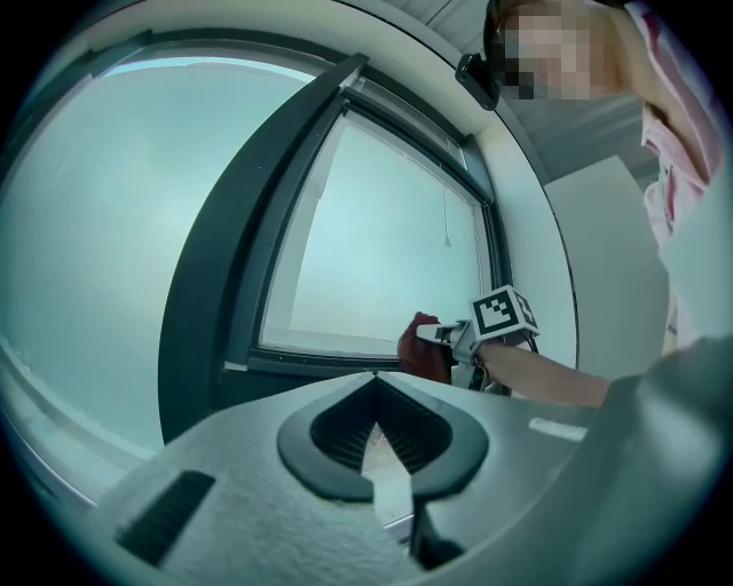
- What's the camera depth reading for the cloth at x=420, y=350?
a) 29.7 cm b) 4.7 cm c) 16.1 cm d) 8.7 cm
- a
- Report the point-to-point distance between the cloth at x=420, y=350 and the surface at x=443, y=232.
a) 130.1 cm b) 48.8 cm c) 212.4 cm d) 79.7 cm
- b
- Find the distance between the surface at x=490, y=160 and the camera.
a) 40.9 cm b) 21.1 cm c) 79.0 cm d) 10.9 cm
- c
- How far away from the viewer does the surface at x=393, y=366 sit?
a) 58.3 cm b) 33.8 cm c) 19.6 cm
- b
- Which has more distance from the camera: the surface at x=407, y=345 or the surface at x=333, y=263?
a) the surface at x=407, y=345 b) the surface at x=333, y=263
- b
- Guess how far the surface at x=443, y=232 is from the lens.
a) 60.7 cm b) 86.4 cm
- a
